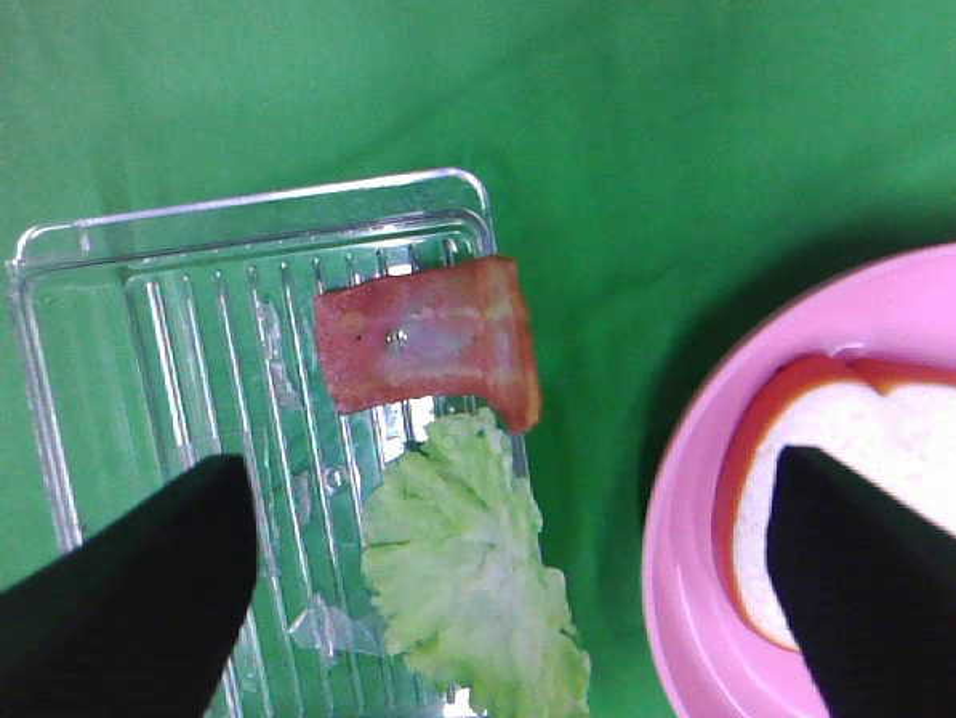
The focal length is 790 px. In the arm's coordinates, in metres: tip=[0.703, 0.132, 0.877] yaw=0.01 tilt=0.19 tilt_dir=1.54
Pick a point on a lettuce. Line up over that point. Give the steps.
Lettuce: pixel (471, 605)
Where the gripper would land: (501, 375)
Gap right in the picture ~ -0.007 m
Gap up in the picture ~ -0.092 m
Picture right, in the arm's axes = (cos(yaw), sin(yaw)) = (cos(0.01), sin(0.01)) = (1.000, 0.010)
Picture up, in the arm's axes = (-sin(yaw), cos(yaw)) = (-0.010, 1.000)
Move = gap right * picture right + gap up * picture up = -0.007 * (1.000, 0.010) + (-0.092) * (-0.010, 1.000) = (-0.006, -0.092) m
Goal = tip + move = (0.703, 0.132) + (-0.006, -0.092) = (0.697, 0.040) m
Length of the move = sqrt((-0.006)**2 + (-0.092)**2) = 0.092 m
Lined up already (within 0.02 m)? 0.092 >= 0.02, so no
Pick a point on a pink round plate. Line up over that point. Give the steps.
Pink round plate: pixel (945, 305)
Where the gripper would land: (501, 375)
Gap right in the picture ~ 0.141 m
Gap up in the picture ~ 0.010 m
Picture right, in the arm's axes = (cos(yaw), sin(yaw)) = (cos(0.01), sin(0.01)) = (1.000, 0.010)
Picture up, in the arm's axes = (-sin(yaw), cos(yaw)) = (-0.010, 1.000)
Move = gap right * picture right + gap up * picture up = 0.141 * (1.000, 0.010) + 0.010 * (-0.010, 1.000) = (0.141, 0.011) m
Goal = tip + move = (0.703, 0.132) + (0.141, 0.011) = (0.844, 0.143) m
Length of the move = sqrt(0.141**2 + 0.011**2) = 0.141 m
Lined up already (within 0.02 m)? 0.141 >= 0.02, so no
